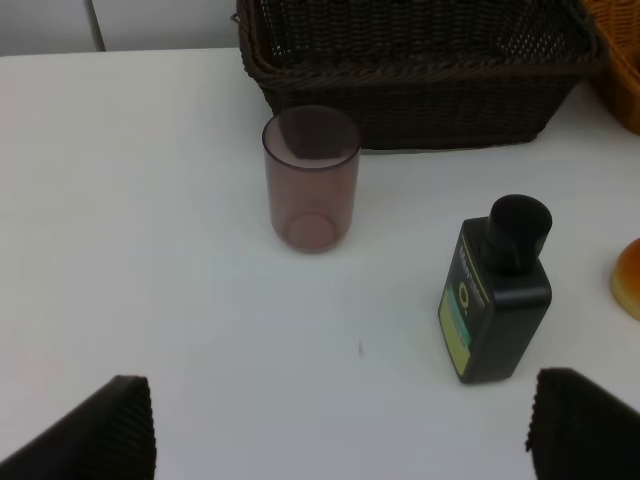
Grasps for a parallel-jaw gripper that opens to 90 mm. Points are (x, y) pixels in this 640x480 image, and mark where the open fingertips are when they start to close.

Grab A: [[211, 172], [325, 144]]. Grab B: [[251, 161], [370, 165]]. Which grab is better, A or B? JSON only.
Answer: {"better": "B", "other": "finger_hits_object"}

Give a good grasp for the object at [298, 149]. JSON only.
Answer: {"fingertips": [[249, 168], [372, 172]]}

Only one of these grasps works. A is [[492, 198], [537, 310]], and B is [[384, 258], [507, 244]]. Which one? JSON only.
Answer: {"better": "A", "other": "finger_hits_object"}

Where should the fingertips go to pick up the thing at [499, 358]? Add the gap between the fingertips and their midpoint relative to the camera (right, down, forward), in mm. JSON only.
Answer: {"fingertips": [[447, 263], [573, 255]], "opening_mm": 72, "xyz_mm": [104, 9, 339]}

